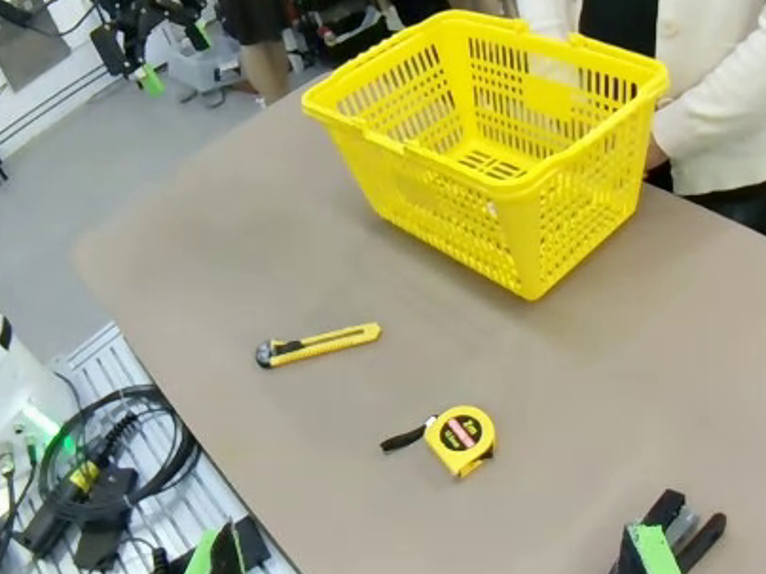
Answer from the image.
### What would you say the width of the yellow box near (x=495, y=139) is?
around 39.1 cm

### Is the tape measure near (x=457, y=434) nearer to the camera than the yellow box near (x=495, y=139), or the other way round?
the tape measure

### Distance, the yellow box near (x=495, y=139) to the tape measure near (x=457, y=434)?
around 46.1 cm

